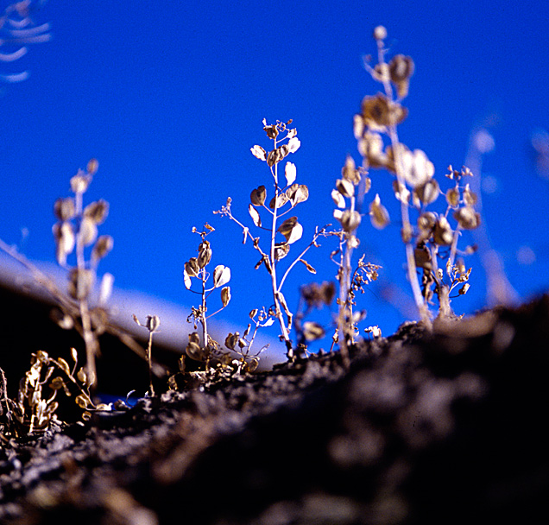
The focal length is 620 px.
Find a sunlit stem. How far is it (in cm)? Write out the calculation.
Pixel: (402, 184)
Edge pixels: (379, 39), (428, 326)
Span in pixels = √((428 - 379)² + (326 - 39)²) = 291 px
Real span ≈ 6.5 cm
Depth = focal length · real span / span in pixels = 620 · 6.5 / 291 = 13.8 cm
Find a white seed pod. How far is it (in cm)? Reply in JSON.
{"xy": [378, 213], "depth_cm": 14.1}
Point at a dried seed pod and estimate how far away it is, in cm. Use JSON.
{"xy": [63, 241], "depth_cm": 12.3}
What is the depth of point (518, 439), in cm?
9.7
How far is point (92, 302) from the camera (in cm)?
12.9
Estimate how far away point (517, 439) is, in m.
0.097
